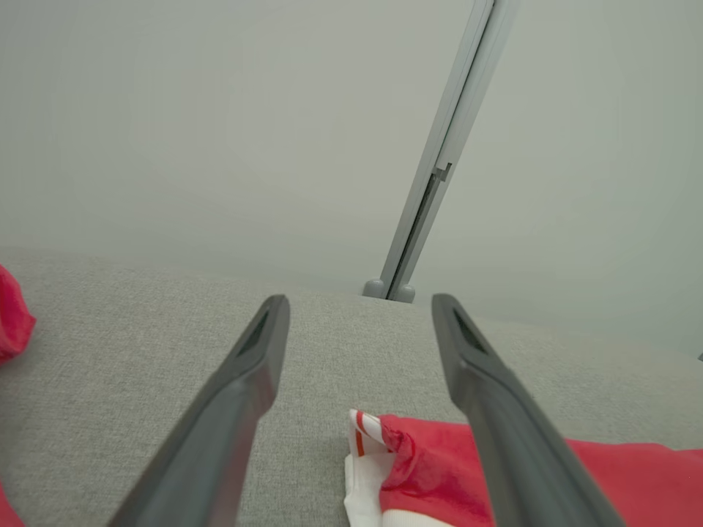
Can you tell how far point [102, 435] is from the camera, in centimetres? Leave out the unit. 18.5
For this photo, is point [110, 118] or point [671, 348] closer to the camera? point [110, 118]
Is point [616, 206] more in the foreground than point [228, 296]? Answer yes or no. No.
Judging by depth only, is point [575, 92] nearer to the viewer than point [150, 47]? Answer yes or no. No.
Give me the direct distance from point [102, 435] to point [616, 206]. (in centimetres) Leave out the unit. 89.3
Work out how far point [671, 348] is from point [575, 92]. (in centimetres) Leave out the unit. 76.9
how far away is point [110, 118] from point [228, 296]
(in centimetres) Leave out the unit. 42.4
